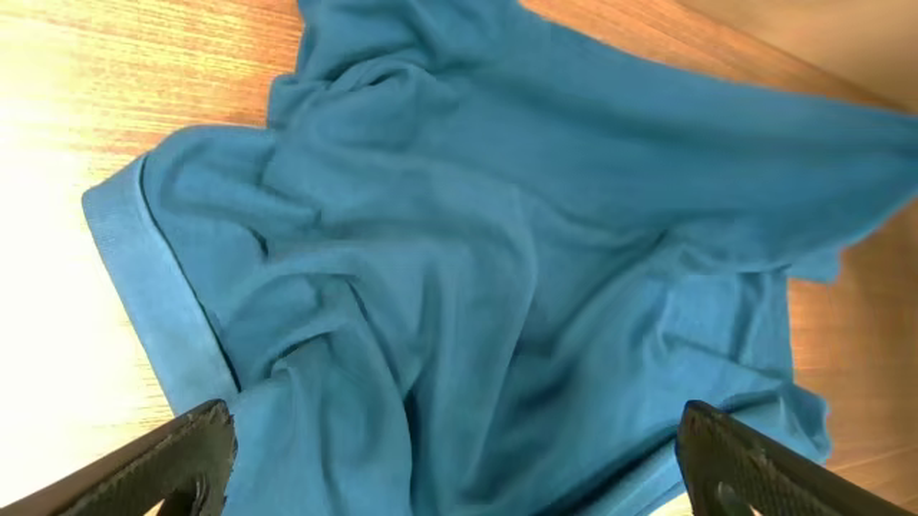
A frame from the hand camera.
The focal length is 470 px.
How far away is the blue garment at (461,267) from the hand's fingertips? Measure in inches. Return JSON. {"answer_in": 8.4}
